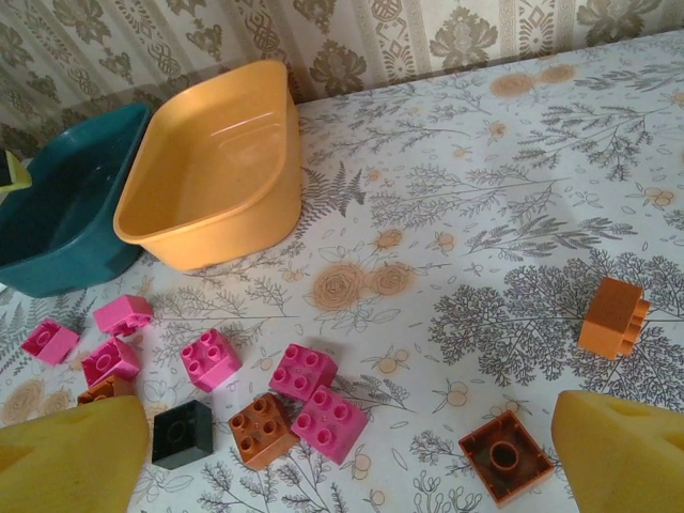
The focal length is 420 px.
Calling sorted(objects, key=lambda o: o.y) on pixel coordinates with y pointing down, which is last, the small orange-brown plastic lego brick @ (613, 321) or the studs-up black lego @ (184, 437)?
The studs-up black lego
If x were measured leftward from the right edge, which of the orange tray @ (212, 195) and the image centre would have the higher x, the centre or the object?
The object
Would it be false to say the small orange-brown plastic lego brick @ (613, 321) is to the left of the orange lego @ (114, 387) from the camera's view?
Yes
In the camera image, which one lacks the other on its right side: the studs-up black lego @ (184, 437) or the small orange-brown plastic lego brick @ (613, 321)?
The small orange-brown plastic lego brick
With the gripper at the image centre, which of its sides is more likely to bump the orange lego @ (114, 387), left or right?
Left
